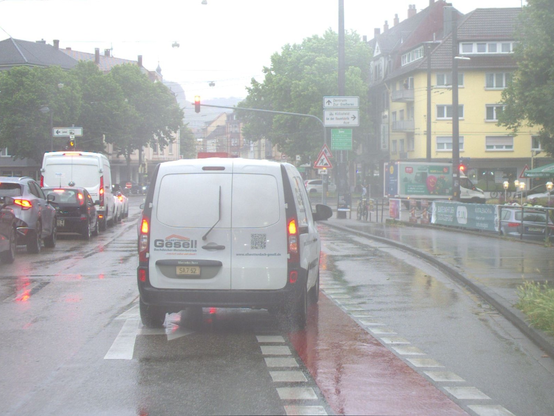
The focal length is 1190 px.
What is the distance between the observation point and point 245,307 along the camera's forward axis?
1160 centimetres

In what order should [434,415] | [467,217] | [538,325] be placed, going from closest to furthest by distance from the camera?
[434,415], [538,325], [467,217]

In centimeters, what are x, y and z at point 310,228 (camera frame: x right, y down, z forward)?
(34, 21, 1196)

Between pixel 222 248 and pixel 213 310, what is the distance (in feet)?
1.97

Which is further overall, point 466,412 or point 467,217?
point 467,217

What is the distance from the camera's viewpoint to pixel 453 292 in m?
17.2

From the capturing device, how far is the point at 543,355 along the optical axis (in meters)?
11.1

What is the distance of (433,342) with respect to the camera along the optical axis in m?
11.8

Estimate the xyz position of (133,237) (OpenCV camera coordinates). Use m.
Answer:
(-1.42, 0.29, 11.73)

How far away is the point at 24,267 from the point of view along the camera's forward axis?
20.9m

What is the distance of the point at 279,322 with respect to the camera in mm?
11578

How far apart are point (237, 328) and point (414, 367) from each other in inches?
88.9

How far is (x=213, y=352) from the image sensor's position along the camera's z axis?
1147 cm

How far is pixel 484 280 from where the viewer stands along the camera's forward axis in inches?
719

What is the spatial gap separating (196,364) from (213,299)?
648mm

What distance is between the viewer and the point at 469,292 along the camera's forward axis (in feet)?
56.4

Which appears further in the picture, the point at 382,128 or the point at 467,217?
the point at 382,128

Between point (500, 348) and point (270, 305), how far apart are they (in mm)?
2250

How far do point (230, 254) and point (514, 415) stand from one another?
14.1ft

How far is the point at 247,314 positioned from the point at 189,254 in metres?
0.80

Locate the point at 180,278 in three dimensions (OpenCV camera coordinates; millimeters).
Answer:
(-942, 688, 11603)

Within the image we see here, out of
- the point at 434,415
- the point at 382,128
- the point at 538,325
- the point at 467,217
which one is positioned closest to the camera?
the point at 434,415

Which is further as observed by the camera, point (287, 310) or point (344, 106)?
point (344, 106)
